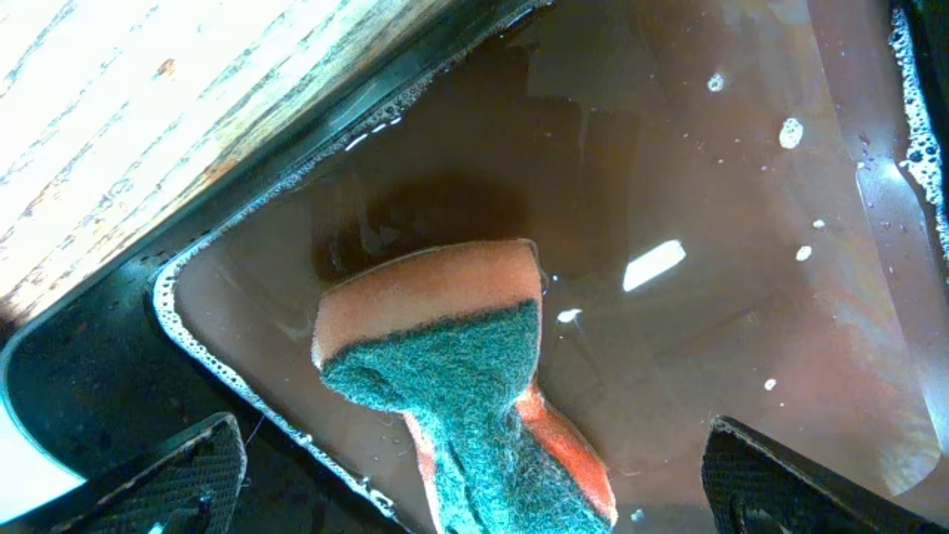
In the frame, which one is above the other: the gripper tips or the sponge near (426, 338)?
The sponge near (426, 338).
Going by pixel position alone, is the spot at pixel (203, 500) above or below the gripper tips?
Below.
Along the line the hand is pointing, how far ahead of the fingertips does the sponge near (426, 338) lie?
0.5 in.
